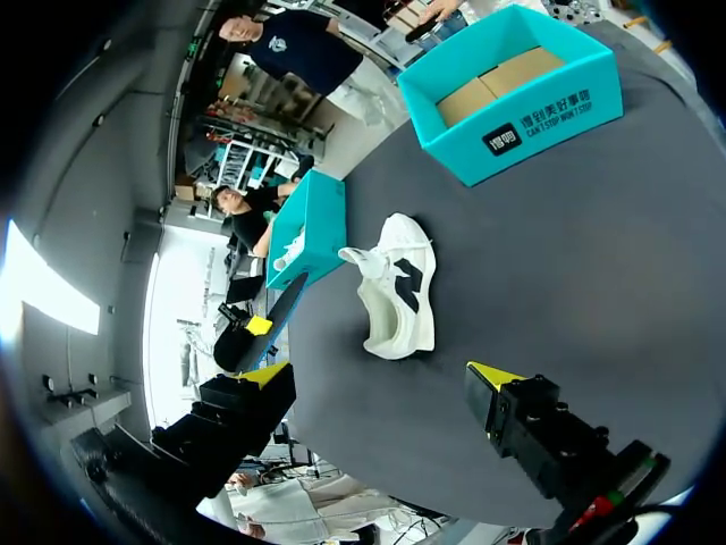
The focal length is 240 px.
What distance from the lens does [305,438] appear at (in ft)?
2.529

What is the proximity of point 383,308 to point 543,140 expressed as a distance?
41.8cm

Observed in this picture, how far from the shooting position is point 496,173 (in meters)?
0.362

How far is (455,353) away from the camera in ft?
1.262

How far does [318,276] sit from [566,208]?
71.2 centimetres

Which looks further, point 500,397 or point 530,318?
point 530,318

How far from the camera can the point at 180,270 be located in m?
3.461

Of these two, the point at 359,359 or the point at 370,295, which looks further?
the point at 359,359

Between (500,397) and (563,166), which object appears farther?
(563,166)

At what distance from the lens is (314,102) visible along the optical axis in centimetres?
407.6

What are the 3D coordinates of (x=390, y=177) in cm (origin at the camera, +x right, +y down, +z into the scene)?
(2.6, -26.8, 58.8)

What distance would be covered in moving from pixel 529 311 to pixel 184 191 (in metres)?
5.356

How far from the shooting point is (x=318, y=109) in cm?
402.3

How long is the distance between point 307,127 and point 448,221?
3.742 metres

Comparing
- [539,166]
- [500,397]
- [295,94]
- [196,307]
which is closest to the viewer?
[500,397]

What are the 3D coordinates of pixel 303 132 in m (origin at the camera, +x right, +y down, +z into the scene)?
(-1.180, -2.244, 3.002)

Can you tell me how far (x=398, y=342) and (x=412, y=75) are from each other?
579mm

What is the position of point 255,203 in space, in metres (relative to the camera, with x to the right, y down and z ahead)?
(-0.936, -0.567, 1.548)

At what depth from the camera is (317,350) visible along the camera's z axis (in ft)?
2.481

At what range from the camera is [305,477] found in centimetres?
163.3

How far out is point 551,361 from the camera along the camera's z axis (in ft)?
0.850

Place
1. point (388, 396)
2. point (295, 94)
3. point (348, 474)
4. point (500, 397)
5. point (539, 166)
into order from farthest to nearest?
point (295, 94)
point (348, 474)
point (388, 396)
point (539, 166)
point (500, 397)

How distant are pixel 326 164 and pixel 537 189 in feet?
10.411
